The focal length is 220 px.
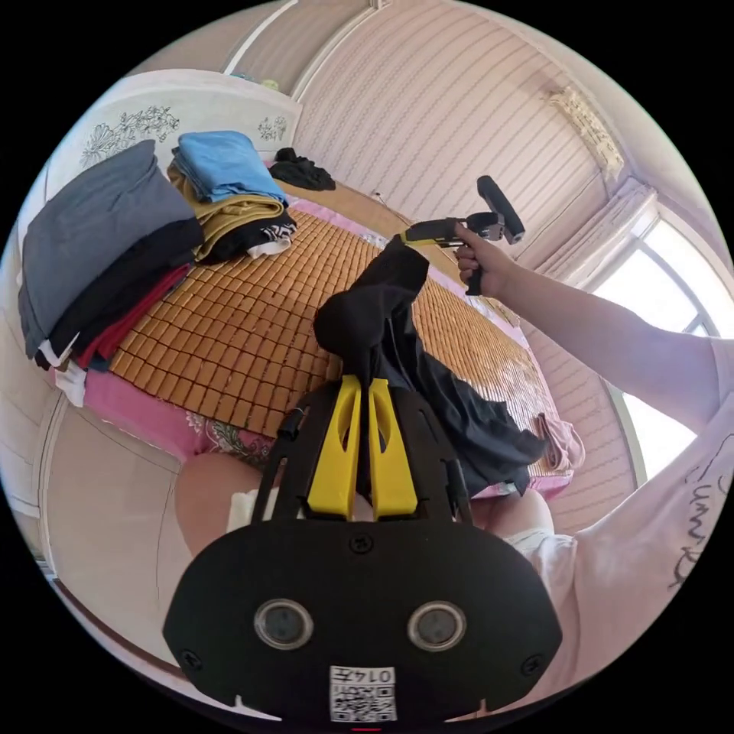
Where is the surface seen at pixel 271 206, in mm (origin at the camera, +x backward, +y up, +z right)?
(-408, 421, -245)

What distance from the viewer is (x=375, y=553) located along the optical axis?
0.044 metres

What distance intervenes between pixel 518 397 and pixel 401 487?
105.5 centimetres

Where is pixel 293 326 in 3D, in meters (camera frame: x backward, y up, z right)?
(-0.433, 0.104, -0.160)

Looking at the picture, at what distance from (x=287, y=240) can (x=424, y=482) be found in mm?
655

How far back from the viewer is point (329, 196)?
1111mm

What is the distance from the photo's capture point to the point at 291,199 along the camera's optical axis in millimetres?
828

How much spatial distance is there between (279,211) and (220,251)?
0.182 meters

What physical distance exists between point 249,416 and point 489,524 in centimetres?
71.8

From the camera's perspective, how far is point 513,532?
39.4 cm

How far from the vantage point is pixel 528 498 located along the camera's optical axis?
1.637 ft

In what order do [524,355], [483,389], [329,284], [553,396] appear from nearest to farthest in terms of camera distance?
[329,284]
[483,389]
[524,355]
[553,396]

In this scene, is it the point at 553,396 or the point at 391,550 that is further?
the point at 553,396

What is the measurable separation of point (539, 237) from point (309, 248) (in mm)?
2591

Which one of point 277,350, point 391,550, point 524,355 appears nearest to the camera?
point 391,550

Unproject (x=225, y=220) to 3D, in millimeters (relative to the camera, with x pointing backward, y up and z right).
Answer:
(-334, 338, -315)

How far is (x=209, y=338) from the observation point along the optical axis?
1.059ft

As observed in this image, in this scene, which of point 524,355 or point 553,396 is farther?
point 553,396

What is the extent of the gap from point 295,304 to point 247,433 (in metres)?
0.309

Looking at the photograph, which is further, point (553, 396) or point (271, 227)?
point (553, 396)

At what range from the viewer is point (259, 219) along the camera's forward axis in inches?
15.67

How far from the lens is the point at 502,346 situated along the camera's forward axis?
1.092 m

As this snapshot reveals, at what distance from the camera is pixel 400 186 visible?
1533mm
